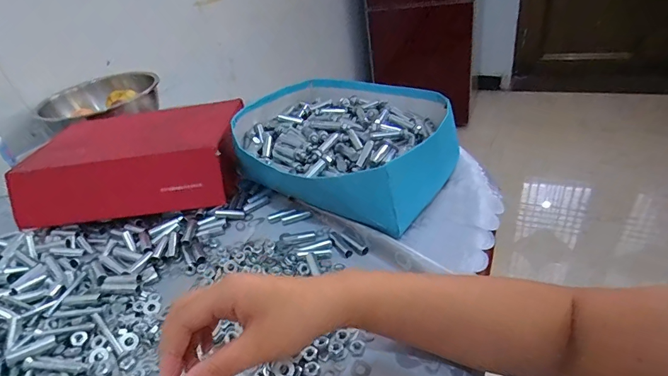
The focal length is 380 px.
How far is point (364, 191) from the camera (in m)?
0.494
